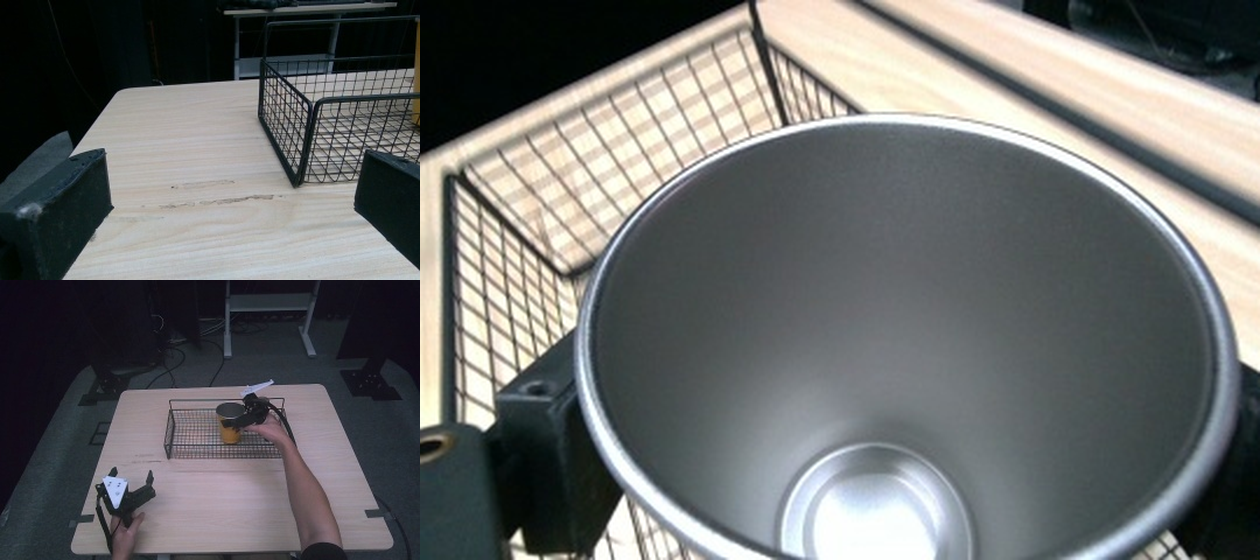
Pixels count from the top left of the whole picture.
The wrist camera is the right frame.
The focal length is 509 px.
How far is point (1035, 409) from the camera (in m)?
0.10
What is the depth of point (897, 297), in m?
0.12
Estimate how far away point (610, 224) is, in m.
0.29
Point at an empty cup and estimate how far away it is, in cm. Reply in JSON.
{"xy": [909, 351], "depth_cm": 12.1}
